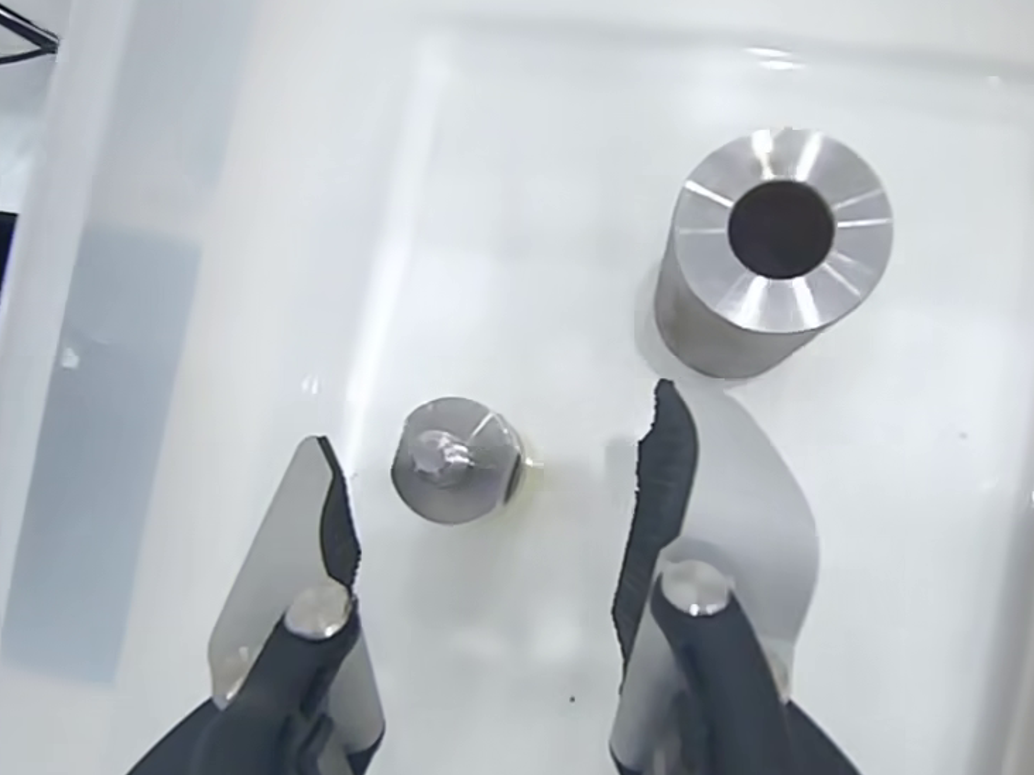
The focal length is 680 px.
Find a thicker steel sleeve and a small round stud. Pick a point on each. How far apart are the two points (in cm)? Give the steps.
Thicker steel sleeve: pixel (777, 256), depth ≈ 12.0 cm
Small round stud: pixel (455, 459), depth ≈ 12.6 cm
Difference in the image plane ≈ 6.9 cm
Depth difference = 12.6 - 12.0 = 0.6 cm
Straight-line distance = √(difference in the image plane² + depth difference²) = √(6.9² + 0.6²) = 6.9 cm
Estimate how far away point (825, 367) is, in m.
0.164
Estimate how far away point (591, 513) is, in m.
0.171
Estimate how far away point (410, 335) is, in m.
0.181
